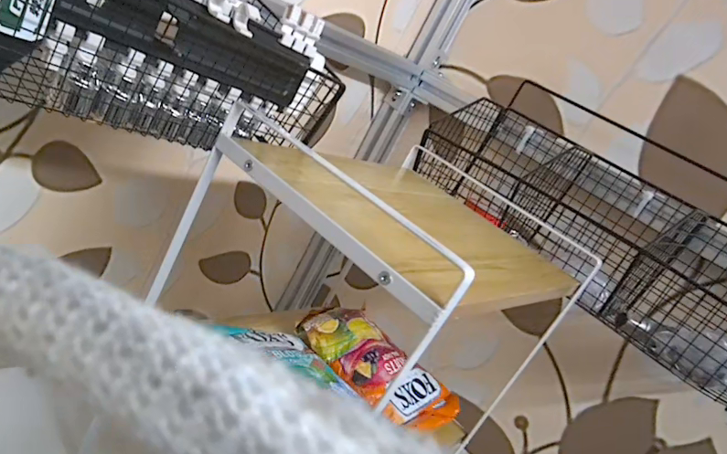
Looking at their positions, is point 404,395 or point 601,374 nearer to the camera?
point 404,395

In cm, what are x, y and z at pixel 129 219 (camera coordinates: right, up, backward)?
(-26.9, 0.9, -66.3)

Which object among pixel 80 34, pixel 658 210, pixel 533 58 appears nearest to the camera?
pixel 80 34

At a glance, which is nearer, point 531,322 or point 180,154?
point 180,154

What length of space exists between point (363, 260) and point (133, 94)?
0.182 m

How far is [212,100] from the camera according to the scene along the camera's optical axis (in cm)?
44.6

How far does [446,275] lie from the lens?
406mm

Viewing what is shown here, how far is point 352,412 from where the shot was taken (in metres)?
0.065

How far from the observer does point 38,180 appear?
54.3 centimetres

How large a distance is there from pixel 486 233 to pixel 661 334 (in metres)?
0.180

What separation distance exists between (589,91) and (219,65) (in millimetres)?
520

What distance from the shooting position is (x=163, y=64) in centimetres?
40.0

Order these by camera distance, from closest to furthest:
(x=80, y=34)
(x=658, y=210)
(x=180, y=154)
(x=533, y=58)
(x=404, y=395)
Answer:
(x=80, y=34) < (x=404, y=395) < (x=180, y=154) < (x=658, y=210) < (x=533, y=58)

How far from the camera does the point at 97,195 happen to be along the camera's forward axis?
611 millimetres

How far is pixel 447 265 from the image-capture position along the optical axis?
16.80 inches

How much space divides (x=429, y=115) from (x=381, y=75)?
0.349 feet

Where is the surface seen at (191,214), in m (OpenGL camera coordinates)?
(-0.135, 0.010, -0.464)

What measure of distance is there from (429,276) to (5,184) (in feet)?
1.302

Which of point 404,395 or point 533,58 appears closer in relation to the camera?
point 404,395

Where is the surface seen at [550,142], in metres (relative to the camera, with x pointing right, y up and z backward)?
(0.204, 0.089, -0.810)

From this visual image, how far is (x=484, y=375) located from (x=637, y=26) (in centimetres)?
42.0

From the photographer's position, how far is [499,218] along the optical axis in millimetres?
693

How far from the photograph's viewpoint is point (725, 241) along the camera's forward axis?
2.364 feet
